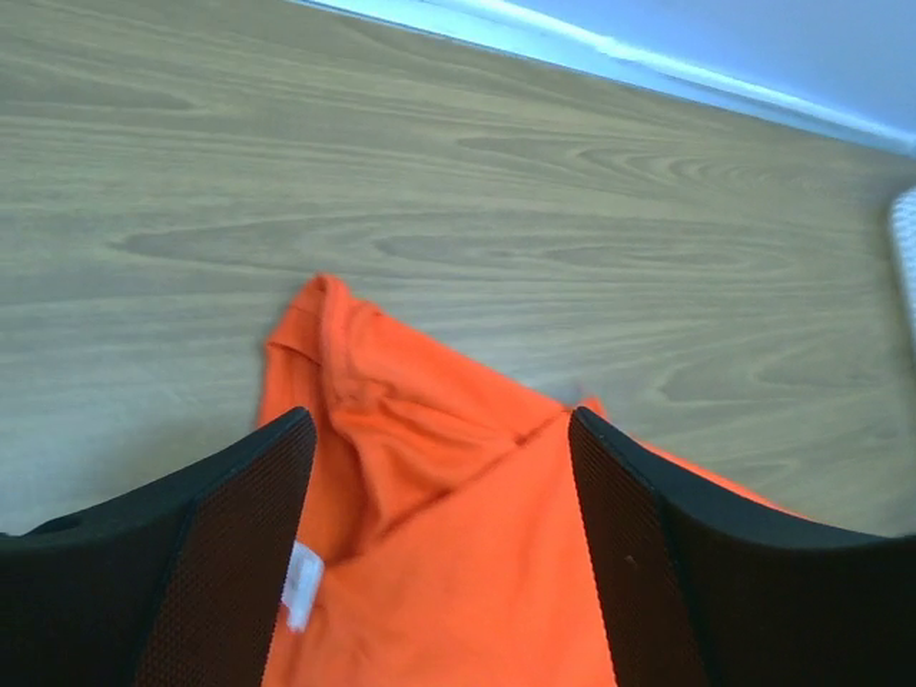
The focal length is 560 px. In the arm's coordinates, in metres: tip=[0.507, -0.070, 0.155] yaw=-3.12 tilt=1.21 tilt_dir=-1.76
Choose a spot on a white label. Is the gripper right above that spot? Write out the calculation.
White label: at (307, 568)
Spot straight below the gripper: (313, 453)
Offset right in the picture ≈ -0.004 m
Offset up in the picture ≈ -0.050 m
Picture right, in the arm's axes = (cos(yaw), sin(yaw)) = (cos(-3.12), sin(-3.12)) = (-1.000, -0.022)
Picture up, in the arm's axes = (-sin(yaw), cos(yaw)) = (0.022, -1.000)
Move = offset right × picture right + offset up × picture up = -0.004 × (-1.000, -0.022) + (-0.050) × (0.022, -1.000) = (0.003, 0.050) m
Goal = tip + move = (0.507, -0.070) + (0.003, 0.050) = (0.510, -0.020) m
Distance to move = √(0.003² + 0.050²) = 0.050 m
Lined up (within 0.02 m)? 0.050 ≥ 0.02, so no
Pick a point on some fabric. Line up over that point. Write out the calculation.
Fabric: at (444, 521)
Spot straight below the gripper: (313, 453)
Offset right in the picture ≈ 0.066 m
Offset up in the picture ≈ -0.032 m
Picture right, in the arm's axes = (cos(yaw), sin(yaw)) = (cos(-3.12), sin(-3.12)) = (-1.000, -0.022)
Picture up, in the arm's axes = (-sin(yaw), cos(yaw)) = (0.022, -1.000)
Move = offset right × picture right + offset up × picture up = 0.066 × (-1.000, -0.022) + (-0.032) × (0.022, -1.000) = (-0.067, 0.031) m
Goal = tip + move = (0.507, -0.070) + (-0.067, 0.031) = (0.440, -0.039) m
Distance to move = √((-0.067)² + 0.031²) = 0.074 m
Lined up before moving (within 0.02 m)? 0.074 ≥ 0.02, so no
